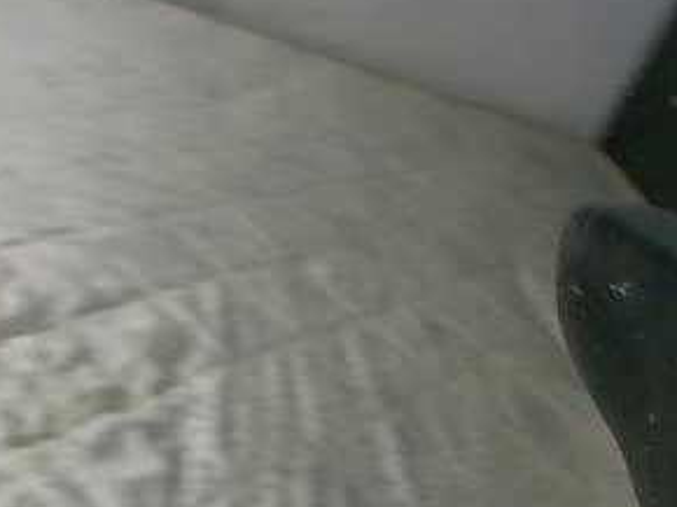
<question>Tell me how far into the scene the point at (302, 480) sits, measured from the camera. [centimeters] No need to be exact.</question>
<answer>Maybe 71 cm.</answer>
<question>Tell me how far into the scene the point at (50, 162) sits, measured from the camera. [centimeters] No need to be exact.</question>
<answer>Maybe 93 cm.</answer>
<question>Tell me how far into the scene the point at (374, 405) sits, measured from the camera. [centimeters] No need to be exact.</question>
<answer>Maybe 83 cm.</answer>
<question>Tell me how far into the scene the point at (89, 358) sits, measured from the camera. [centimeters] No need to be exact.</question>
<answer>Maybe 72 cm.</answer>
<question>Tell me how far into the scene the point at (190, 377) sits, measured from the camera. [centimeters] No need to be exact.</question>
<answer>Maybe 75 cm.</answer>
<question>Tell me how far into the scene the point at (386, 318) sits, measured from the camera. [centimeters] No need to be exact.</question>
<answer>Maybe 95 cm.</answer>
